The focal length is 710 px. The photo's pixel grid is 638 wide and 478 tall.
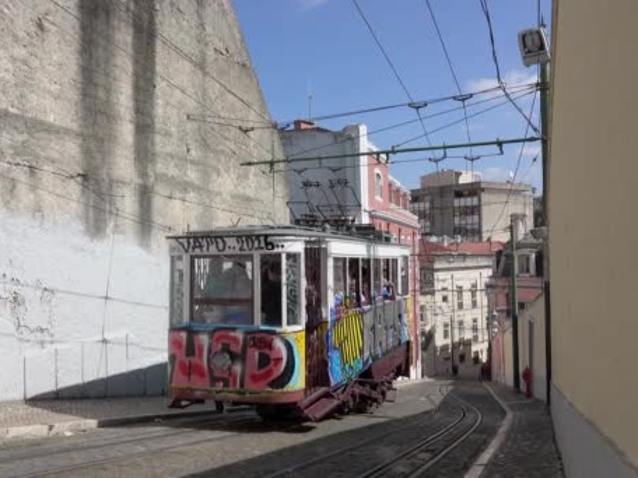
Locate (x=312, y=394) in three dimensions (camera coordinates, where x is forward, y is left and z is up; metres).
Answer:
(10.71, 0.10, -2.36)

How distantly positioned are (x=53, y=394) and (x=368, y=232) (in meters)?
6.97

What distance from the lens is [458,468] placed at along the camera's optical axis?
8.58 metres

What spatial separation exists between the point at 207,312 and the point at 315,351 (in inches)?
69.0

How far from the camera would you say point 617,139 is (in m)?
3.98

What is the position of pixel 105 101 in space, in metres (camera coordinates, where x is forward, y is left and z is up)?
(14.38, 4.36, 2.82)

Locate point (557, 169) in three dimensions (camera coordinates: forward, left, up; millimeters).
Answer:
(9251, -3093, 898)

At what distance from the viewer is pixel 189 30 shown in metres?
18.0

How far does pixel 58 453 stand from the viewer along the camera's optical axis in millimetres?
8028

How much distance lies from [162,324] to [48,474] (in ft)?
31.8

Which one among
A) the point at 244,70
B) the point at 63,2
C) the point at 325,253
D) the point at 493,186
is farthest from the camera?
the point at 493,186

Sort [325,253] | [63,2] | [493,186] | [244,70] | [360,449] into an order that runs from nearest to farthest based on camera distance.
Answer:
[360,449], [325,253], [63,2], [244,70], [493,186]

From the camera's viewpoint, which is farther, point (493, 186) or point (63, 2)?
point (493, 186)

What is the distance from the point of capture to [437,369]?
52.2 meters

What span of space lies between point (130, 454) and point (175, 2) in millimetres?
12500

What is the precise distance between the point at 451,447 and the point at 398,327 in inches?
239

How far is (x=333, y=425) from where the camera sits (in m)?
11.9

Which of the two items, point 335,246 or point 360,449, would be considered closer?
point 360,449

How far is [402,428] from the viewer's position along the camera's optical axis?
12187mm

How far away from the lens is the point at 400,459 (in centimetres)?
901

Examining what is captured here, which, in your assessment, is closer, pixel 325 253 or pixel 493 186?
pixel 325 253

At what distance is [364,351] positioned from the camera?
13136 millimetres

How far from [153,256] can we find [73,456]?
844cm
